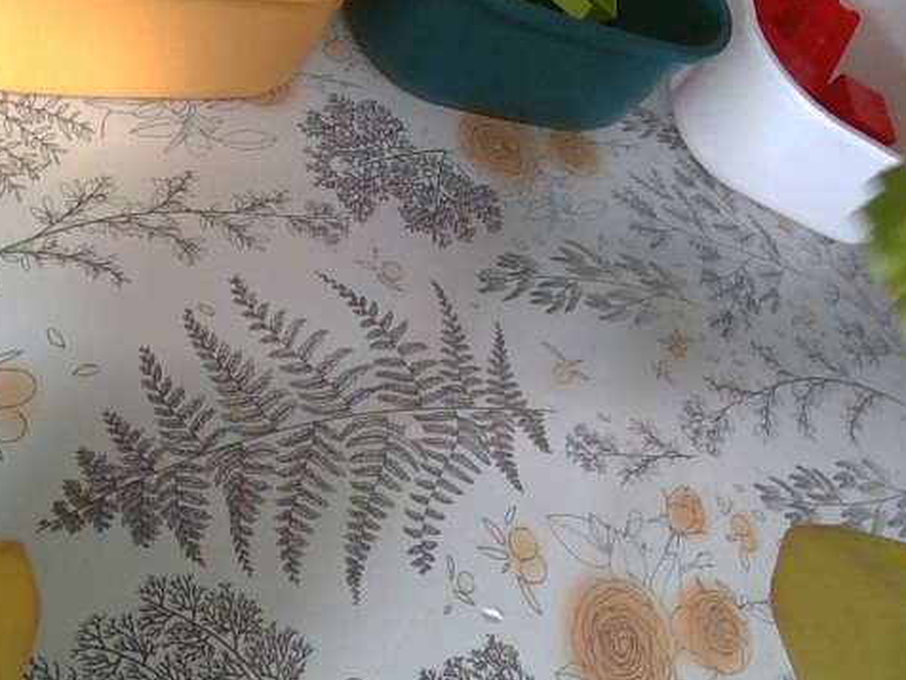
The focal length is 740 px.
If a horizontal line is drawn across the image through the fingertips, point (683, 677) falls below it.
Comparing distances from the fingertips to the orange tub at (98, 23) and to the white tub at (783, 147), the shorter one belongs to the orange tub.
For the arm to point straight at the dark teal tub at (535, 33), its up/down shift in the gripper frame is 42 millimetres up.
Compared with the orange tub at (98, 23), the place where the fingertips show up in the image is lower.
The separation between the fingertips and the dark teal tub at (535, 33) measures 221 millimetres.
